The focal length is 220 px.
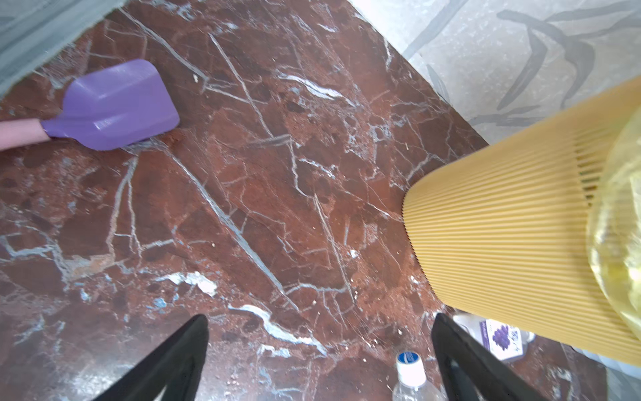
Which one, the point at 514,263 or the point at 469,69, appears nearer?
the point at 514,263

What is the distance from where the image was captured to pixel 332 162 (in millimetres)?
320

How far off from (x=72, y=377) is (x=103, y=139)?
0.618 ft

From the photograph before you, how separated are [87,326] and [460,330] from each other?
276 millimetres

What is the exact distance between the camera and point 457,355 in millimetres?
77

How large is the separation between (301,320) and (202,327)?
0.632ft

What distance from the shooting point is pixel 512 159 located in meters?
0.23

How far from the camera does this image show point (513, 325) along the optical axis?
0.26 m

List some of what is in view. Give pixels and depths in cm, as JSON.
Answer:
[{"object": "purple scoop", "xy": [118, 104], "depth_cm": 21.3}, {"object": "purple label", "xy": [501, 338], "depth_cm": 34.0}]

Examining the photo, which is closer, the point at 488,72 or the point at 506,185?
the point at 506,185

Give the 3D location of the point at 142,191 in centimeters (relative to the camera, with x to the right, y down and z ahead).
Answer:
(-17.5, -0.8, 22.2)

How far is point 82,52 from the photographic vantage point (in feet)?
0.73

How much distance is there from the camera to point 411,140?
15.60 inches

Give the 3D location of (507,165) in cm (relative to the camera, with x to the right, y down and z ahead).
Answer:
(19.3, -3.2, 23.0)

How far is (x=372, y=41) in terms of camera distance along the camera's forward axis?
0.40 m

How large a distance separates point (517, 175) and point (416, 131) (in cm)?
21.3

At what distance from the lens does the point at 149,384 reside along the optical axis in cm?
6.4

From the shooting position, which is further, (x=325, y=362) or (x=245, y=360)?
(x=325, y=362)
